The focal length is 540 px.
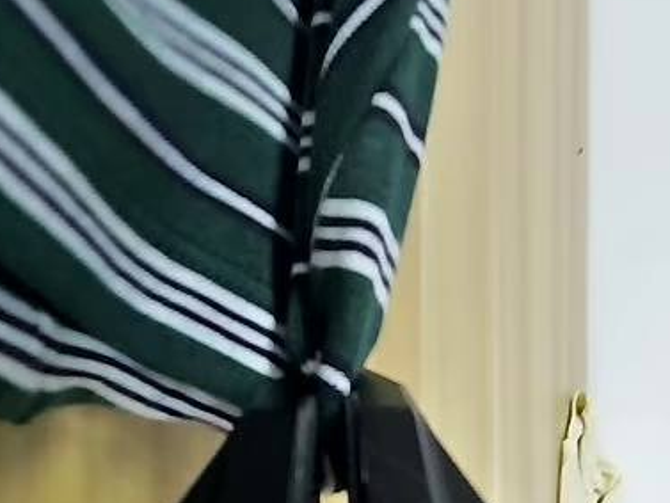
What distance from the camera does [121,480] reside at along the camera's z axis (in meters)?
0.107

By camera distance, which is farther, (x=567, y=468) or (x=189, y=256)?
(x=567, y=468)

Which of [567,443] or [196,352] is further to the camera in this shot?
[567,443]

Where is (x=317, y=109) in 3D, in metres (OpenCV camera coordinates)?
(-0.004, -0.030, 0.122)

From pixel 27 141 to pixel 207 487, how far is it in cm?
6.9

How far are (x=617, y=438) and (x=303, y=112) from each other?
2.059ft

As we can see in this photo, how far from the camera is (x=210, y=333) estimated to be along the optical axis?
0.320 ft

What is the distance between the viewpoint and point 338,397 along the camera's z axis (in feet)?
0.273

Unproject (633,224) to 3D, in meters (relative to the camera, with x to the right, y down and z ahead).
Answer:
(0.331, -0.025, 0.649)

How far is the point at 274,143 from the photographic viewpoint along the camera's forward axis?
0.394 ft

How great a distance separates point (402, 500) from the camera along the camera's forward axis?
0.061 m

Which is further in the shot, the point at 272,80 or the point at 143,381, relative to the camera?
the point at 272,80

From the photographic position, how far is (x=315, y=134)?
0.119 metres

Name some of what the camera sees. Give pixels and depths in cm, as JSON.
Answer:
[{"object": "cloth", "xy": [61, 119], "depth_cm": 9.9}]

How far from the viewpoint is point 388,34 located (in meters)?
0.130

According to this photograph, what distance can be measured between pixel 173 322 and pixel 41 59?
52mm

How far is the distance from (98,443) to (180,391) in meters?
0.026

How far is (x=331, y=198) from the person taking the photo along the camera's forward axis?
108 mm
